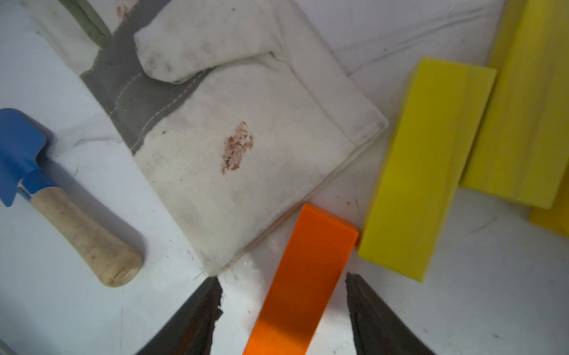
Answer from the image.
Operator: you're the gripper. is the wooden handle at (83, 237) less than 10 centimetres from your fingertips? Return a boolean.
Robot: False
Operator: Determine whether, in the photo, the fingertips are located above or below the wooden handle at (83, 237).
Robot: Below
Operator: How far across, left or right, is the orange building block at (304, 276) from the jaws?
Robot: Right: 0.5 inches
